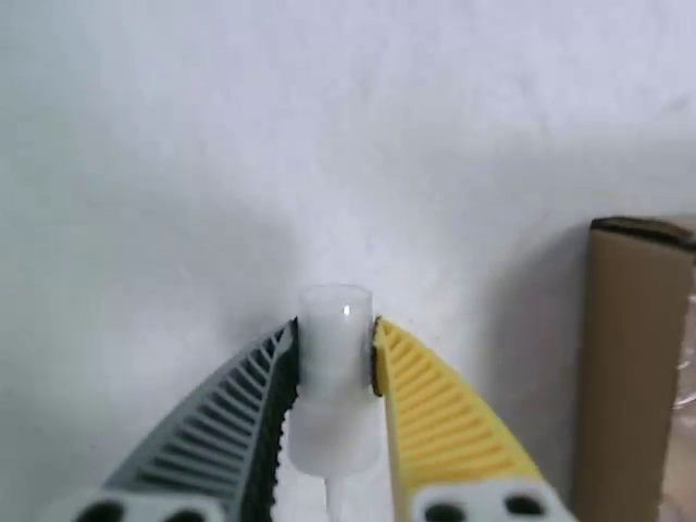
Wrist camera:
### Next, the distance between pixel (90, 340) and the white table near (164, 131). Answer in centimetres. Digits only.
7.5

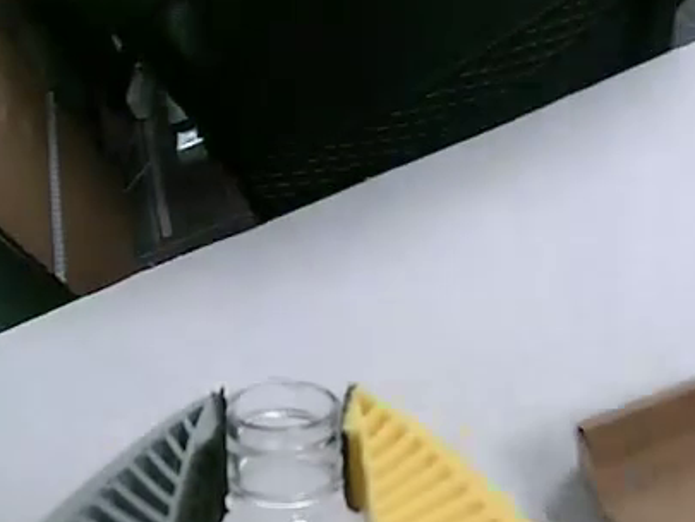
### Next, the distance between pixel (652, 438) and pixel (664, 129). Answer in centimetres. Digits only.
20.0

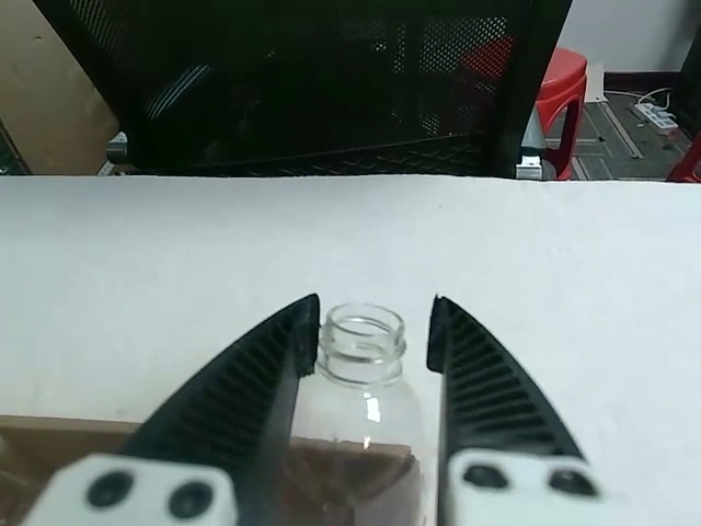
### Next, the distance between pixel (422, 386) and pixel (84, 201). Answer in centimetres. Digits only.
29.1

